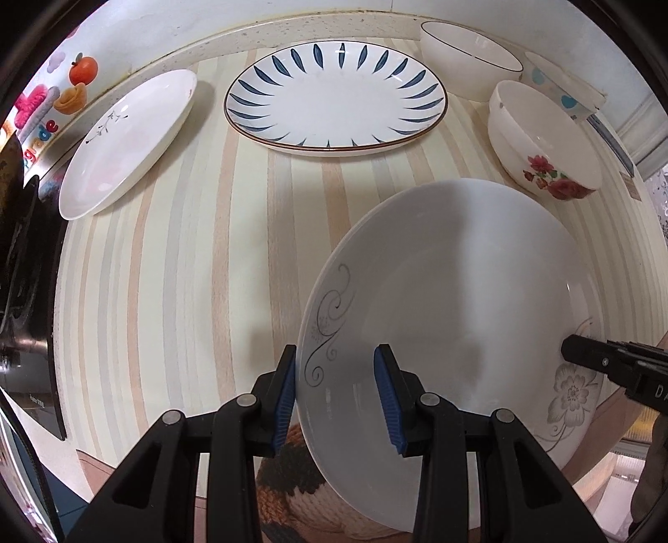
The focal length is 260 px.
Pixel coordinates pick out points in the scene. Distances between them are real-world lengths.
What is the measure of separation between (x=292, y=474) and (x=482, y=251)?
7.01 inches

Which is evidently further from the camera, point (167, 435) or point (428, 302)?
point (428, 302)

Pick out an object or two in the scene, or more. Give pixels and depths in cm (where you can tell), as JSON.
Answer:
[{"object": "knitted cat mat", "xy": [292, 493], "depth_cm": 11.9}, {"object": "white twig-print plate", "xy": [125, 142]}, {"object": "deep white plate", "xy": [451, 293], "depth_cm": 13.6}, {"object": "dark-rimmed white bowl", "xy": [468, 63]}, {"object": "blue-petal plate", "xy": [334, 96], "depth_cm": 18.6}, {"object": "rose-print bowl", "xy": [539, 142]}]

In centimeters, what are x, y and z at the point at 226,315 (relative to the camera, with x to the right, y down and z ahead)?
(-6.7, 1.9, 14.5)

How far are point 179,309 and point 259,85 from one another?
0.677 ft

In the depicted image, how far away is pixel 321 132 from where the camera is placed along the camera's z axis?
174 millimetres

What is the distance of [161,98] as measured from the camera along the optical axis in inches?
8.10

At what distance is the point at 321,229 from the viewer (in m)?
0.16

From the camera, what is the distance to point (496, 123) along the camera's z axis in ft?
0.43

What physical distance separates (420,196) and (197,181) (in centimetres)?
16.5

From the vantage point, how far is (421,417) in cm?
6.6

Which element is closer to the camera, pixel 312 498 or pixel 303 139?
pixel 312 498

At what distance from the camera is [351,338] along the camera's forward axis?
0.395 feet

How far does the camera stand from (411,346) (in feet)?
0.43

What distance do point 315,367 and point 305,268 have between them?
6.6cm

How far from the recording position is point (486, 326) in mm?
134

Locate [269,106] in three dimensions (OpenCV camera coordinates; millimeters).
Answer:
(-60, -160, 184)

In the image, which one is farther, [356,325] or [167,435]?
[356,325]
